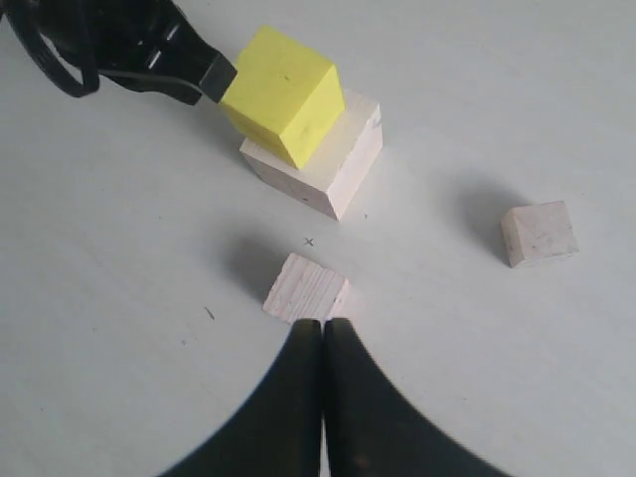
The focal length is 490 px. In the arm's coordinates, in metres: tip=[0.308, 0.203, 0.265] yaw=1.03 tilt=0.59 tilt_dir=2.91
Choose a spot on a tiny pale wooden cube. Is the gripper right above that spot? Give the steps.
Tiny pale wooden cube: pixel (538, 231)
Where the gripper would land: (379, 331)
Offset right in the image ≈ 0.117 m
Offset up in the image ≈ 0.076 m
Image right, in the arm's axes = (cos(yaw), sin(yaw)) = (cos(1.03), sin(1.03)) = (0.515, 0.857)
Image up, in the arm's axes = (-sin(yaw), cos(yaw)) = (-0.857, 0.515)
Move = offset right × image right + offset up × image up = 0.117 × (0.515, 0.857) + 0.076 × (-0.857, 0.515) = (-0.005, 0.139) m
Goal = tip + move = (0.308, 0.203) + (-0.005, 0.139) = (0.303, 0.342) m
Distance to move = √((-0.005)² + 0.139²) = 0.139 m
Lined up (within 0.02 m)? 0.139 ≥ 0.02, so no
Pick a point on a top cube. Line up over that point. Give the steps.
Top cube: pixel (283, 99)
Where the gripper would land: (379, 331)
Offset right in the image ≈ -0.053 m
Offset up in the image ≈ 0.143 m
Image right, in the arm's axes = (cos(yaw), sin(yaw)) = (cos(1.03), sin(1.03)) = (0.515, 0.857)
Image up, in the arm's axes = (-sin(yaw), cos(yaw)) = (-0.857, 0.515)
Move = offset right × image right + offset up × image up = -0.053 × (0.515, 0.857) + 0.143 × (-0.857, 0.515) = (-0.150, 0.028) m
Goal = tip + move = (0.308, 0.203) + (-0.150, 0.028) = (0.158, 0.231) m
Distance to move = √((-0.150)² + 0.028²) = 0.153 m
Lined up to begin with (within 0.02 m)? 0.153 ≥ 0.02, so no
